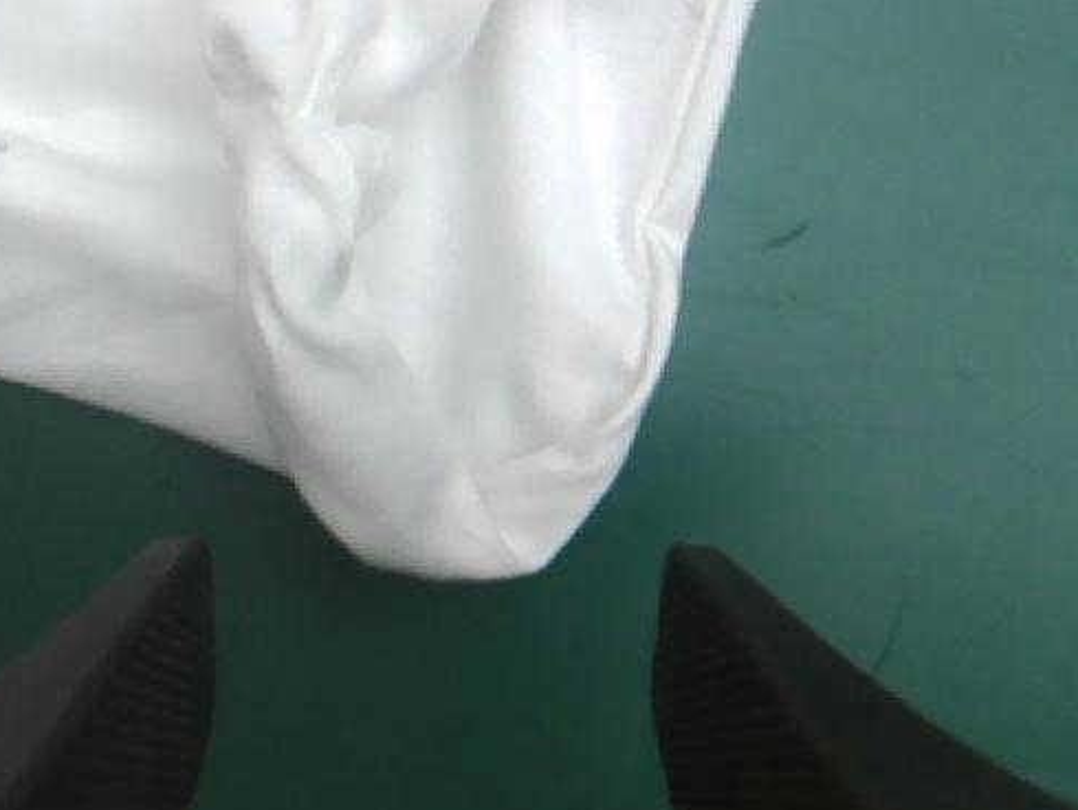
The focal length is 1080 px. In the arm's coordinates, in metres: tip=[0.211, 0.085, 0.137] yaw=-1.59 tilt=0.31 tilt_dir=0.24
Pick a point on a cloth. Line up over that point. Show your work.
Cloth: pixel (302, 163)
Where the gripper would land: (453, 535)
Offset right in the image ≈ -0.022 m
Offset up in the image ≈ 0.054 m
Image right, in the arm's axes = (cos(yaw), sin(yaw)) = (cos(-1.59), sin(-1.59)) = (-0.019, -1.000)
Image up, in the arm's axes = (-sin(yaw), cos(yaw)) = (1.000, -0.019)
Move = offset right × image right + offset up × image up = -0.022 × (-0.019, -1.000) + 0.054 × (1.000, -0.019) = (0.054, 0.021) m
Target = tip + move = (0.211, 0.085) + (0.054, 0.021) = (0.265, 0.106) m
Distance to move = √(0.054² + 0.021²) = 0.058 m
Lined up before the move (within 0.02 m)? 0.058 ≥ 0.02, so no
